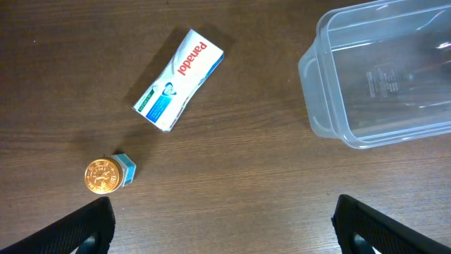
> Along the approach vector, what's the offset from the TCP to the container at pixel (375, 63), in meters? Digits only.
0.248
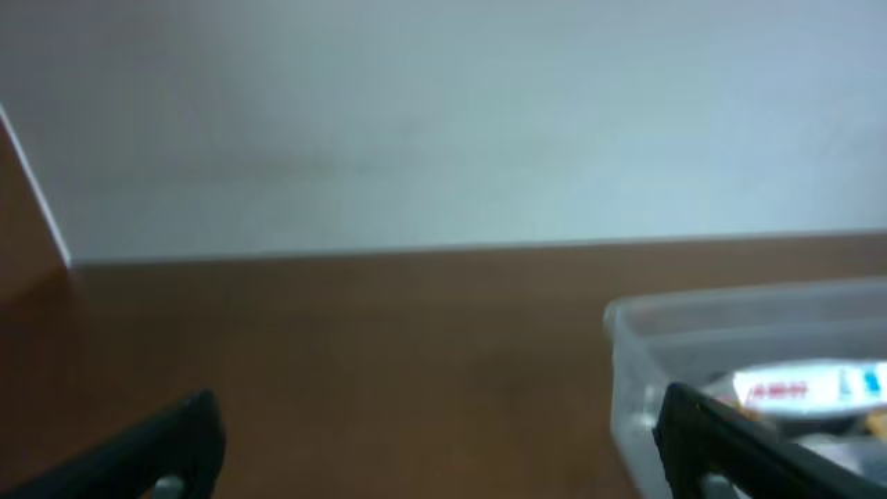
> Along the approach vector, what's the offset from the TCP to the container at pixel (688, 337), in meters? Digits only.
0.186
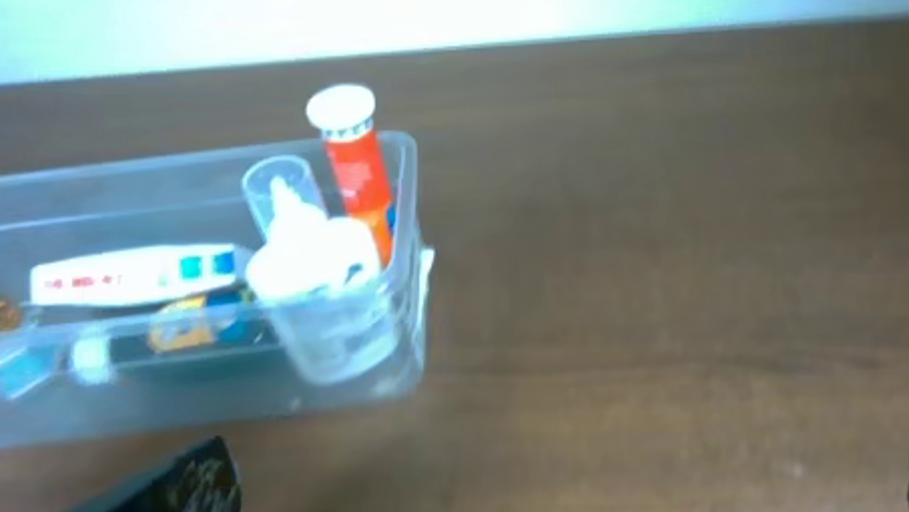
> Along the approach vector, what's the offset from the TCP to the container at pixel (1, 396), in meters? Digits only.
0.183
